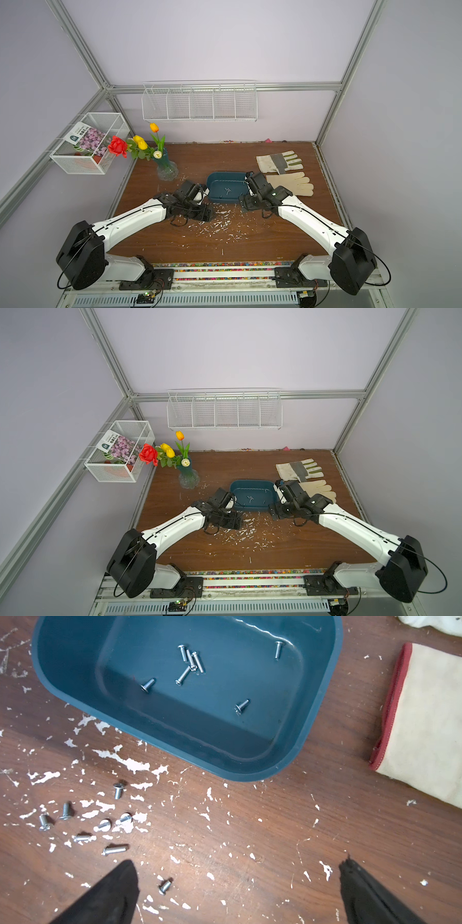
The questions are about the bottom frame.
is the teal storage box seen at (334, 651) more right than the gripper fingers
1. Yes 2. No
1
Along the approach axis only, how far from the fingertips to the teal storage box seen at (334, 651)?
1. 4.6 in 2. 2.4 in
1
